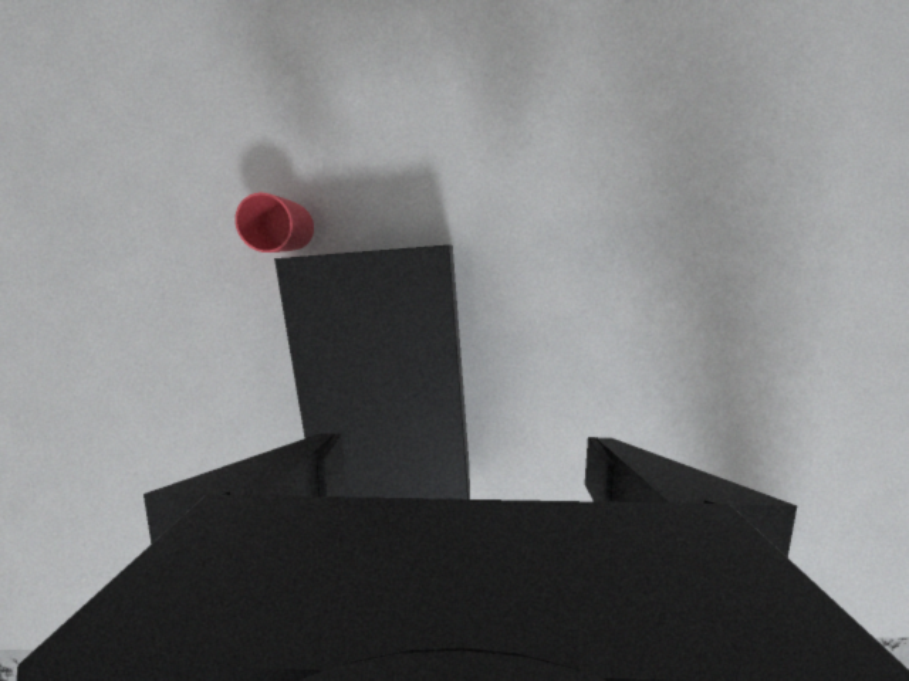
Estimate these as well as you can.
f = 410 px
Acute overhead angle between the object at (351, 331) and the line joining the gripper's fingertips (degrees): 85
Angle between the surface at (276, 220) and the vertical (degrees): 90
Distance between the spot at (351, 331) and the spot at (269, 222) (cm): 10.1
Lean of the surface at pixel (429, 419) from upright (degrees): 90
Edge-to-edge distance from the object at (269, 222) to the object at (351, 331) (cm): 0.6
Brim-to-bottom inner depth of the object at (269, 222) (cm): 3.2
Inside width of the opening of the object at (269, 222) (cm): 3.0
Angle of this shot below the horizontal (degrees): 77
